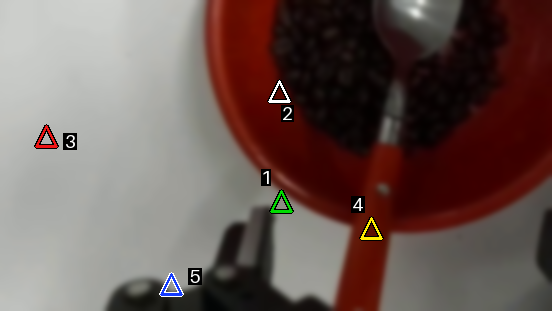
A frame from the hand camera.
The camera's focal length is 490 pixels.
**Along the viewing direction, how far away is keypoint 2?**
233 millimeters

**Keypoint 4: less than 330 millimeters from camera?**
Yes

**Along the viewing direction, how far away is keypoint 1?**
267 millimeters

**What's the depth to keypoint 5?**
283 millimeters

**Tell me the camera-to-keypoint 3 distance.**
278 millimeters

